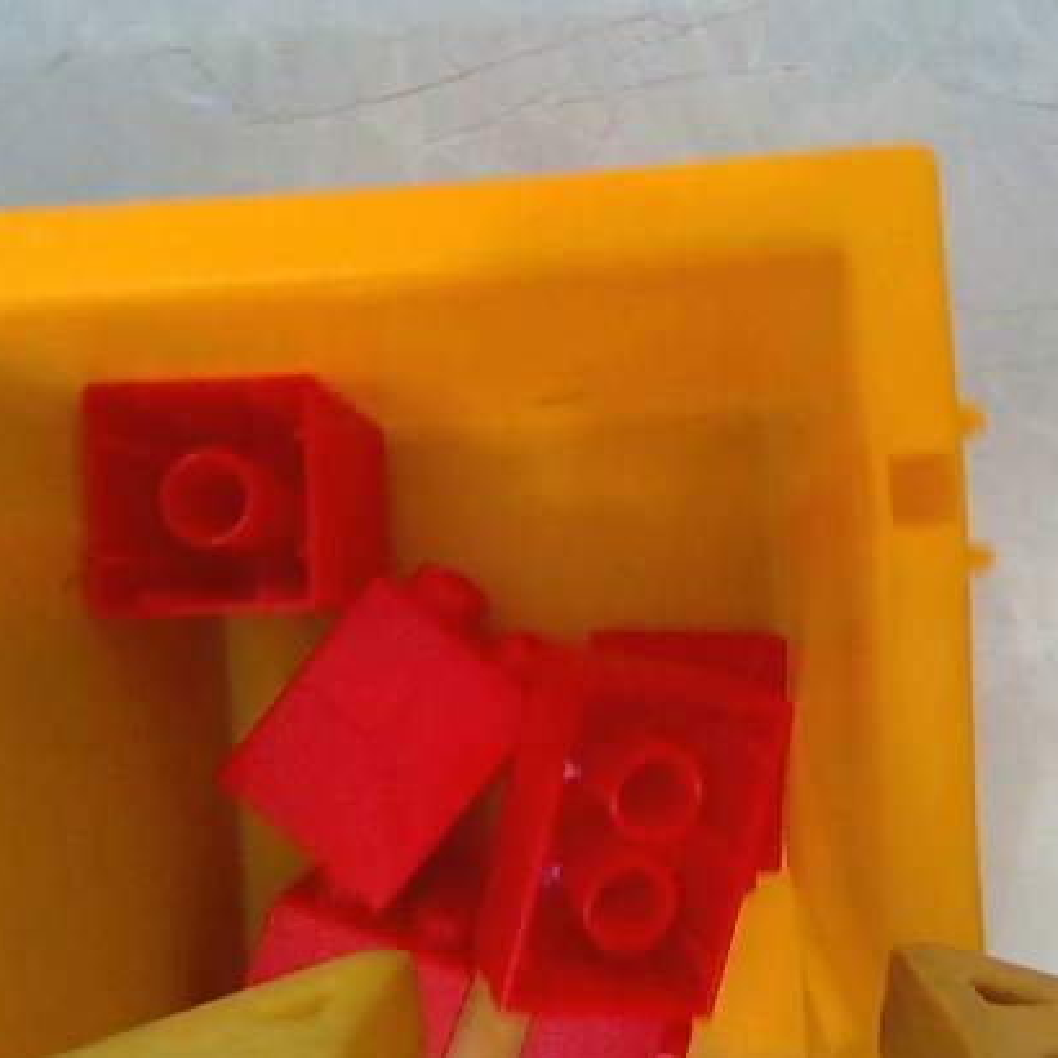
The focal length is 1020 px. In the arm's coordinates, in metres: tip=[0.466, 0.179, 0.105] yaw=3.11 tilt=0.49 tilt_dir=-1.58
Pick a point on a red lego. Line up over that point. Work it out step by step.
Red lego: pixel (236, 491)
Going straight down, the gripper lands at: (652, 888)
Offset right in the image ≈ -0.058 m
Offset up in the image ≈ 0.056 m
Image right, in the arm's axes = (cos(yaw), sin(yaw)) = (cos(3.11), sin(3.11)) = (-1.000, 0.032)
Image up, in the arm's axes = (-sin(yaw), cos(yaw)) = (-0.032, -1.000)
Move = offset right · image right + offset up · image up = -0.058 · (-1.000, 0.032) + 0.056 · (-0.032, -1.000) = (0.056, -0.058) m
New position = tip + move = (0.466, 0.179) + (0.056, -0.058) = (0.522, 0.121) m
Distance to move = √(0.056² + (-0.058)²) = 0.081 m
Lined up to begin with (within 0.02 m)? 0.081 ≥ 0.02, so no
